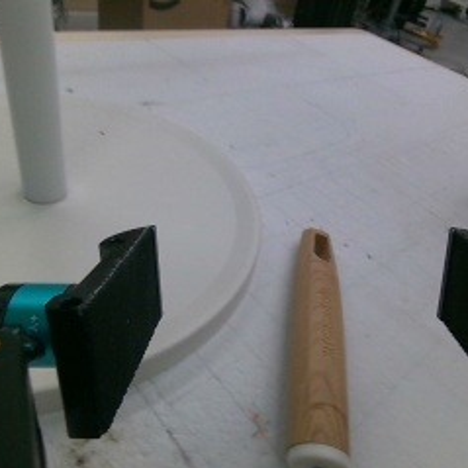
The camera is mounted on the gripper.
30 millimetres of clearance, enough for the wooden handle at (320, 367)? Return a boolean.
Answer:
True
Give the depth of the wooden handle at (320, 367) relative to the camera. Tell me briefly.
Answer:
The depth of the wooden handle at (320, 367) is 153 millimetres.
